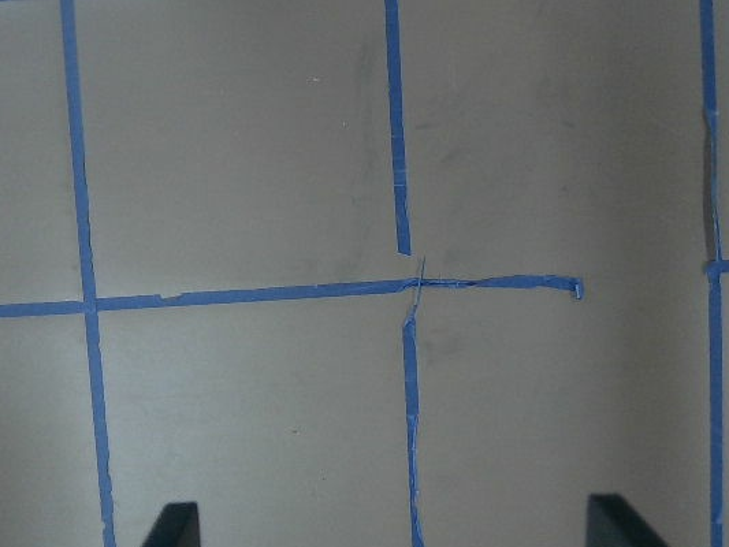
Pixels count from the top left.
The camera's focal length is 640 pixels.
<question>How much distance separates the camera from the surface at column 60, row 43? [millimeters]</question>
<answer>Close to 469 mm.</answer>
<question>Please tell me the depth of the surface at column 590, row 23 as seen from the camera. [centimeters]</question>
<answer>Approximately 48.1 cm.</answer>
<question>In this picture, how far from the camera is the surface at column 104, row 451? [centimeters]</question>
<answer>Its depth is about 48.7 cm.</answer>
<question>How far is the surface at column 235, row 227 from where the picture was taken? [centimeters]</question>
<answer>The depth is 48.1 cm.</answer>
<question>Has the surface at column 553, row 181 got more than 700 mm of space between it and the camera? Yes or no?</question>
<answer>no</answer>
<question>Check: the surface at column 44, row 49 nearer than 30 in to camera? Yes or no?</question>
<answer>yes</answer>
